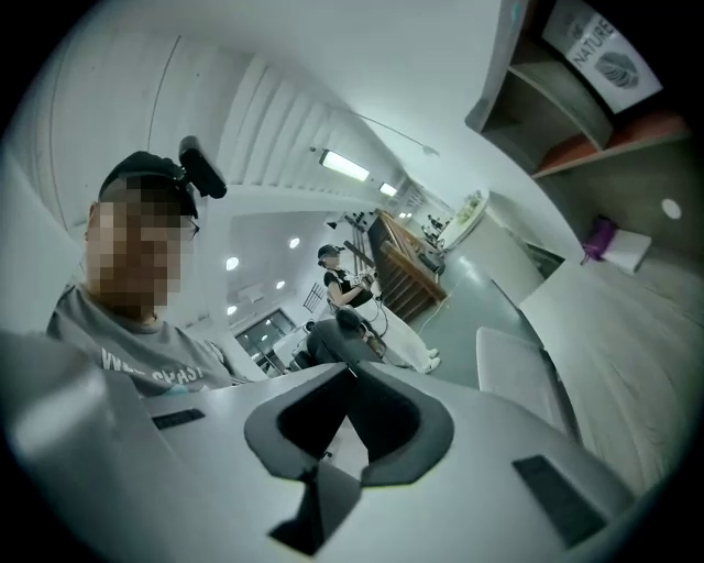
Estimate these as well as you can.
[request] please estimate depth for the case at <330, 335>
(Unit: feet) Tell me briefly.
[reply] Approximately 0.5 feet.
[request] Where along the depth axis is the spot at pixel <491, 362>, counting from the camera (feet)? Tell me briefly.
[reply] The camera is 1.0 feet from the spot at pixel <491, 362>.
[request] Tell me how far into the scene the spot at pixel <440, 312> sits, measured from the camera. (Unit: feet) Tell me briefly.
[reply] It's 7.4 feet away.
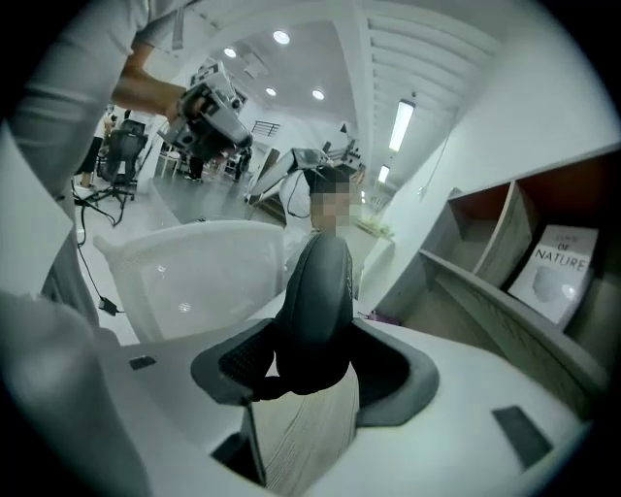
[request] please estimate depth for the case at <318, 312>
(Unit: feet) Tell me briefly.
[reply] Approximately 0.3 feet.
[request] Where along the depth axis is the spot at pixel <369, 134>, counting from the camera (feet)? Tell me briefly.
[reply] The camera is 7.8 feet from the spot at pixel <369, 134>.
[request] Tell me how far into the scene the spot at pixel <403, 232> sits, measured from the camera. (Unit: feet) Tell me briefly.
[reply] It's 4.3 feet away.
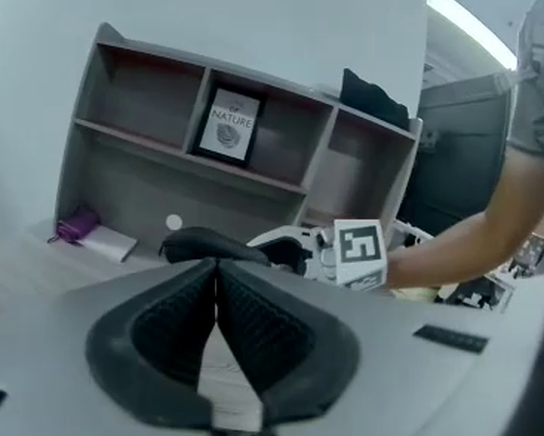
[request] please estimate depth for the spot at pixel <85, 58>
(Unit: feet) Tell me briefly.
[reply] Approximately 1.3 feet.
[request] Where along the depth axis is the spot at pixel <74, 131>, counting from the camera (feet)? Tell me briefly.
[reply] The camera is 1.3 feet from the spot at pixel <74, 131>.
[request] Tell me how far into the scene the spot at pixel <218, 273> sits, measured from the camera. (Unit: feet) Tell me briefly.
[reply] It's 0.4 feet away.
